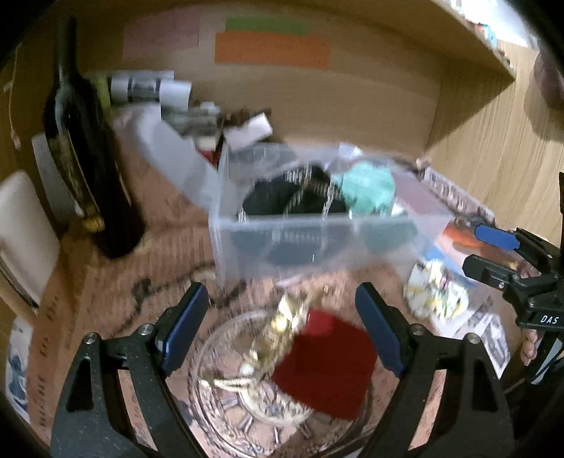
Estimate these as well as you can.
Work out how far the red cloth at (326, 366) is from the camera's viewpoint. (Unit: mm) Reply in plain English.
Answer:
129 mm from the camera.
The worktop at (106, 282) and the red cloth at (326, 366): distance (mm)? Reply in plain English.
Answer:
They're about 230 mm apart.
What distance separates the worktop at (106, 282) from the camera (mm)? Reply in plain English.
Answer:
Close to 172 mm.
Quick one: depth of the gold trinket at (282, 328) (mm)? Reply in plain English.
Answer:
Somewhere near 143 mm.
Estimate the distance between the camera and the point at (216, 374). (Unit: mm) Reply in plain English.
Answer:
I'd say 123 mm.
